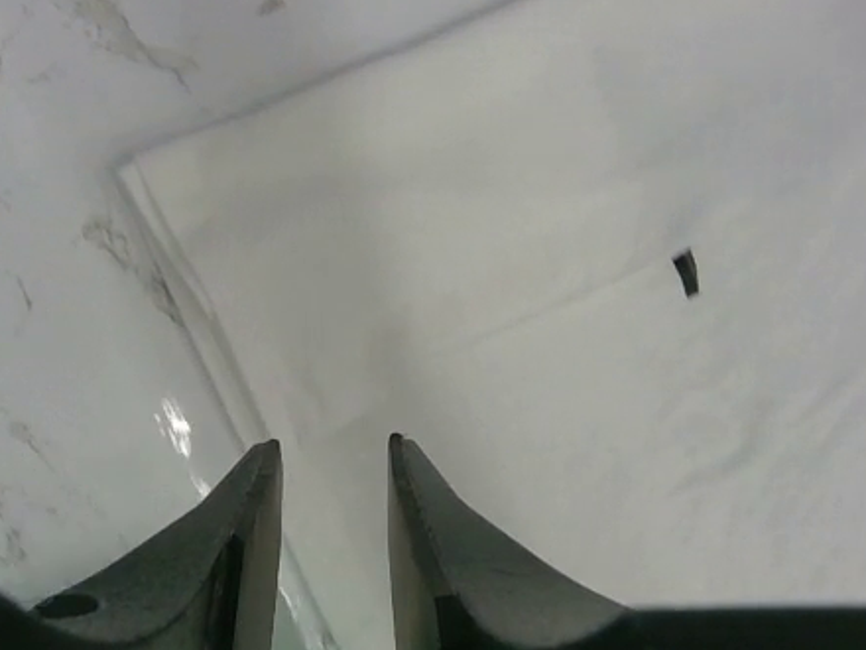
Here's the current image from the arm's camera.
**Question:** how much further does the gripper need to advance to be level with the white cloth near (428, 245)
Roughly is fine.
**Answer:** Around 16 centimetres to go.

**Question:** The white cloth on the left side of the tool? True or false?
**Answer:** False

